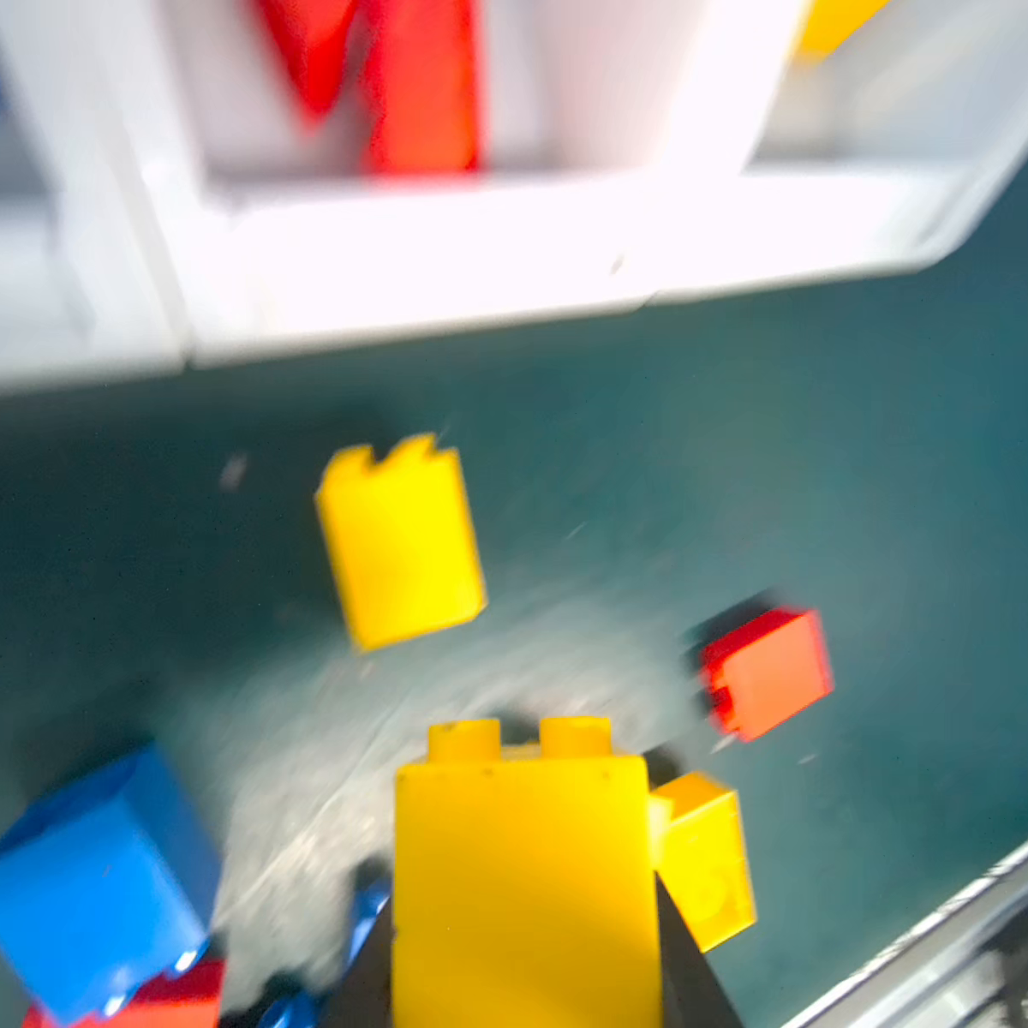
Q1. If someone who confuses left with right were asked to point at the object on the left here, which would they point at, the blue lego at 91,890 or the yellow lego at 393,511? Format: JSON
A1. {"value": "the yellow lego"}

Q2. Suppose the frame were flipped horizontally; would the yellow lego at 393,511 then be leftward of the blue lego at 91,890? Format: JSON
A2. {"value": "yes"}

